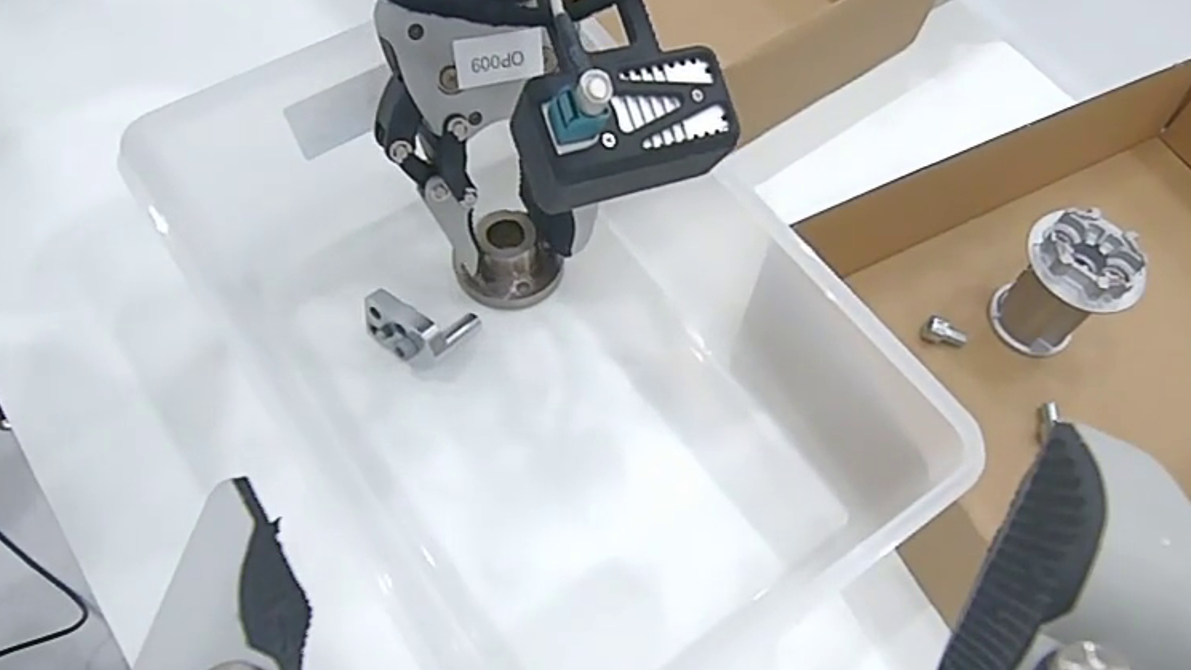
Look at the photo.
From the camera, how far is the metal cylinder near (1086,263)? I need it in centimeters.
35.5cm.

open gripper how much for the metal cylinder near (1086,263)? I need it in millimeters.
48mm.

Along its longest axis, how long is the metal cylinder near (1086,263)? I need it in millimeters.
78mm.

